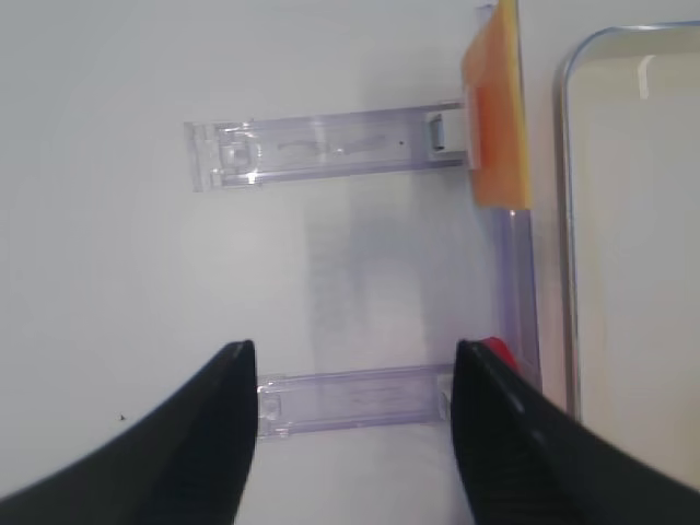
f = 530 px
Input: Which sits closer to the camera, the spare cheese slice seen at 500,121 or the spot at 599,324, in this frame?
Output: The spare cheese slice seen at 500,121, I think.
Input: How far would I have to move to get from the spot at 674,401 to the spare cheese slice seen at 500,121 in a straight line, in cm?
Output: Estimated: 21.6 cm.
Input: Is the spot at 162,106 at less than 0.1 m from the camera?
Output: no
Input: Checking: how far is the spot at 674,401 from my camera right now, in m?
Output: Looks like 0.324 m.
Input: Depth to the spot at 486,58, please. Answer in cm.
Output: About 23.9 cm.
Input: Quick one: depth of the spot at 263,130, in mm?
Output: Around 304 mm.
